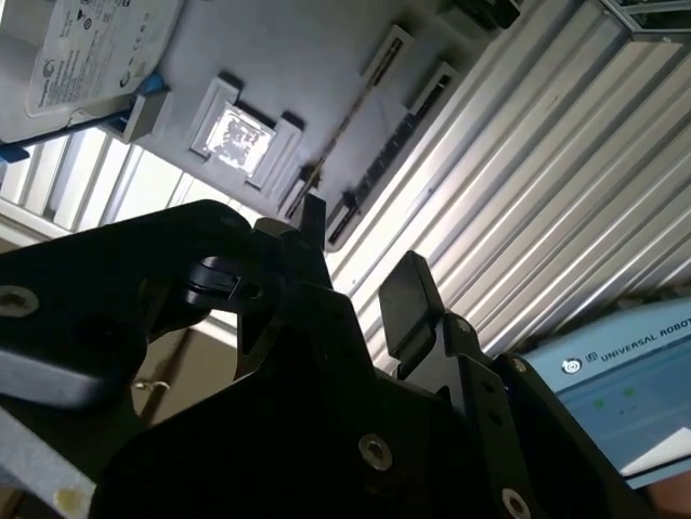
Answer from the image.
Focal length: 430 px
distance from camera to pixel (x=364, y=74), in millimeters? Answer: About 275mm.
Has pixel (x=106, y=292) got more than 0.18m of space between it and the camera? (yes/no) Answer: No.
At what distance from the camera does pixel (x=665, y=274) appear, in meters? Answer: About 0.361m.
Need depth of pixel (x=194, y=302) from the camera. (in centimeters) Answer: About 9.4cm.
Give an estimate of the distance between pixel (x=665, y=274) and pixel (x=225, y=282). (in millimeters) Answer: About 400mm.
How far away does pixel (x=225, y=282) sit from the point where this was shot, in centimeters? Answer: About 9.6cm.
